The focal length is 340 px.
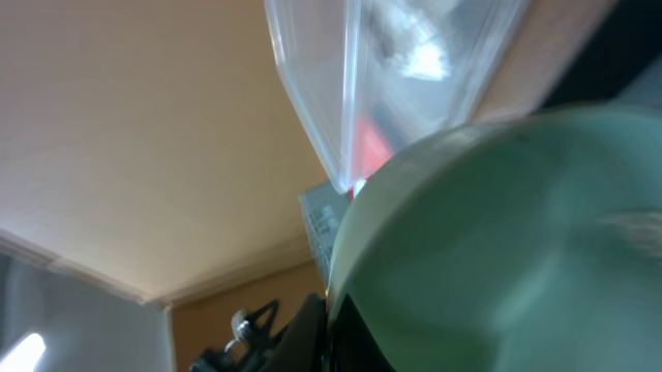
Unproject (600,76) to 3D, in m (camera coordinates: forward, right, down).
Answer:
(0.161, 0.132, -0.052)

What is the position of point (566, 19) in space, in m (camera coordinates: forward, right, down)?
(0.167, 0.119, -0.083)

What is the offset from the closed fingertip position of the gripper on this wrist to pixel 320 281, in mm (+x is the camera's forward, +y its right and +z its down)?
(1226, -31, 346)

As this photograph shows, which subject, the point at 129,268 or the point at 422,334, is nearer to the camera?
the point at 422,334

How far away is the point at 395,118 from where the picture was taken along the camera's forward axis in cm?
38.1

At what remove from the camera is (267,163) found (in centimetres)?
88.3

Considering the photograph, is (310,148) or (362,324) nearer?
(362,324)

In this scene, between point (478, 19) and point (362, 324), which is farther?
point (478, 19)

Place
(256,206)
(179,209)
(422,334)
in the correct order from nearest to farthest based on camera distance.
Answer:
1. (422,334)
2. (179,209)
3. (256,206)

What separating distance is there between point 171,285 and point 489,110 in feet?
4.254

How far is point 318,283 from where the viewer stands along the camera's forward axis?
1.318 metres

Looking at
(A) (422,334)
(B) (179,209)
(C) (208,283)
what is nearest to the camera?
(A) (422,334)

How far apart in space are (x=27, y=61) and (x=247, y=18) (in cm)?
32.2

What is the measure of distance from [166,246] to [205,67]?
0.642 m

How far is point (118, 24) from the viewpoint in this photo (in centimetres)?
47.9

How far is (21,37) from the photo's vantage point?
1.472 feet

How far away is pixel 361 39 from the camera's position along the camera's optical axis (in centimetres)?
16.2

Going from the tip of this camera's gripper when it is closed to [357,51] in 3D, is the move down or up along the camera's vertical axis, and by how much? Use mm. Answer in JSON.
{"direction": "up", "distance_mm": 102}

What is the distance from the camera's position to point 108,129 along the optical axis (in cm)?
61.6

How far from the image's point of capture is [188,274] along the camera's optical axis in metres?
1.218

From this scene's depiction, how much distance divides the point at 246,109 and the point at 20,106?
36.5 centimetres

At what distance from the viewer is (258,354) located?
0.628 meters

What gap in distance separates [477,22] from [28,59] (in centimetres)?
58.8

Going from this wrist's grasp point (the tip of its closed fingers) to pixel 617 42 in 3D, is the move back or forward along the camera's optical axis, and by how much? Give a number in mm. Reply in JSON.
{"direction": "forward", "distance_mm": 55}

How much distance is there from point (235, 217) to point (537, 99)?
0.942 m

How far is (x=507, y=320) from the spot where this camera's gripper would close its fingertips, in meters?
0.089

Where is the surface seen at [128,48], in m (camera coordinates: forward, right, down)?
(0.512, -0.307, -0.211)
